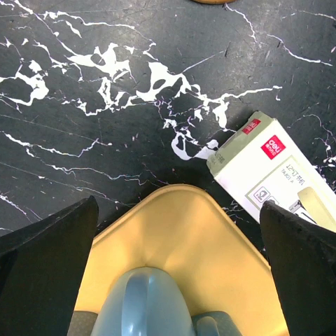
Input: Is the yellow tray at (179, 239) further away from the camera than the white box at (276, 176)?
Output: yep
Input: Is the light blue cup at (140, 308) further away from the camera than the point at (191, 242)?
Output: nope
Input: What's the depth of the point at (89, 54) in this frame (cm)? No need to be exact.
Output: 18cm
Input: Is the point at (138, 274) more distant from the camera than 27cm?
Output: nope
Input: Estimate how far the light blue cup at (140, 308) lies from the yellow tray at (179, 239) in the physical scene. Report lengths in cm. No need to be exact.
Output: 8cm
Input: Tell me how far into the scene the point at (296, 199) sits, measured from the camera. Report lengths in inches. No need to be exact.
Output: 7in
